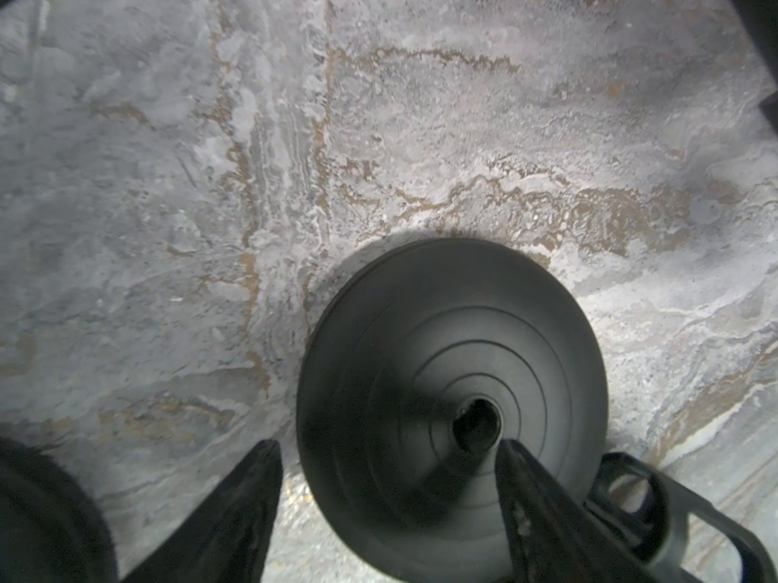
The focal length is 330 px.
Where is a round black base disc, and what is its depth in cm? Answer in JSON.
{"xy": [454, 357], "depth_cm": 10.9}
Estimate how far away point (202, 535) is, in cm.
6.2
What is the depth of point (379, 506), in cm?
10.4
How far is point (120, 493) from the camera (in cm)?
10.7
